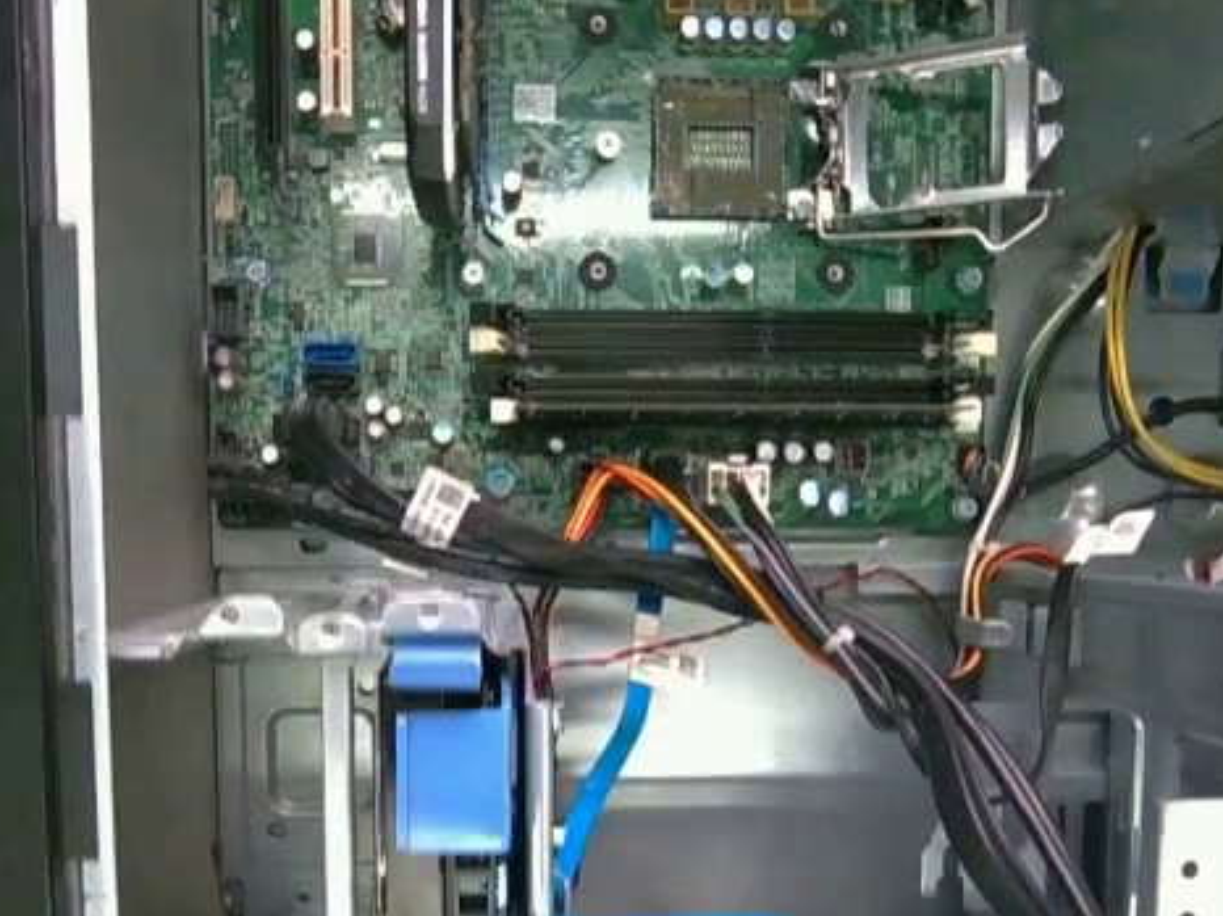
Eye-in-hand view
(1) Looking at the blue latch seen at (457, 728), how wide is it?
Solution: About 0.9 inches.
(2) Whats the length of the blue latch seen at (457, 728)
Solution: About 1.6 inches.
